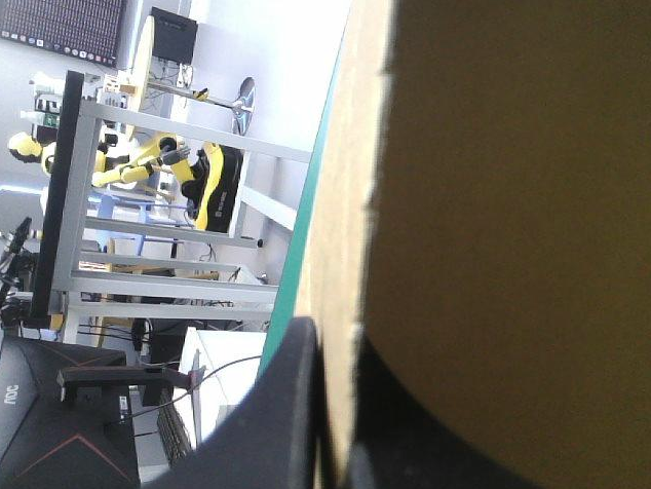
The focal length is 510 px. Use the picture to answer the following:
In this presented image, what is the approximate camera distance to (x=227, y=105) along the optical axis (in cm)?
375.6

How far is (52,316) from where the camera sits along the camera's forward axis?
6.108 feet

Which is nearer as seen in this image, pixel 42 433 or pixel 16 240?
pixel 42 433

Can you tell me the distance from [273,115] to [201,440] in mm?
2032

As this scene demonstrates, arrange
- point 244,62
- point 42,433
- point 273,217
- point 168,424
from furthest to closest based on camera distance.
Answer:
point 244,62, point 273,217, point 168,424, point 42,433

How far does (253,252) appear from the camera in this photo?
332.2 cm

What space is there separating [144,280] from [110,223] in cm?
106.9

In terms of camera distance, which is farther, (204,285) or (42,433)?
(204,285)

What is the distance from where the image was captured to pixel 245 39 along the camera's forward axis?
375.5 cm

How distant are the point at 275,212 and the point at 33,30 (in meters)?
4.14

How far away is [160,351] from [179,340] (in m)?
0.09

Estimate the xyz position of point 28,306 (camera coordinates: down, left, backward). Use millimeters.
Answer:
(224, 1078, -1863)

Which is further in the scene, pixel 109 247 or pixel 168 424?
pixel 109 247

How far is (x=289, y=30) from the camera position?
3.00 m

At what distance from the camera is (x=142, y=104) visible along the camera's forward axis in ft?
10.45

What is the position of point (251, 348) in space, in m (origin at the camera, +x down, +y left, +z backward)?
(0.374, 0.267, -1.845)

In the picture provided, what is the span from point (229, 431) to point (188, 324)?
2.44 metres

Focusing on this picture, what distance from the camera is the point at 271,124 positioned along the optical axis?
307.7cm

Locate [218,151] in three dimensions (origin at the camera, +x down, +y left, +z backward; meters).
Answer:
(-0.651, 0.750, -3.517)

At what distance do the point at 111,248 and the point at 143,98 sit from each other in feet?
3.40

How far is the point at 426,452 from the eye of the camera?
67mm

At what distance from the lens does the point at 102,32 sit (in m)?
5.37

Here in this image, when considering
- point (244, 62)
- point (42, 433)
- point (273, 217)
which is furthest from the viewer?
point (244, 62)
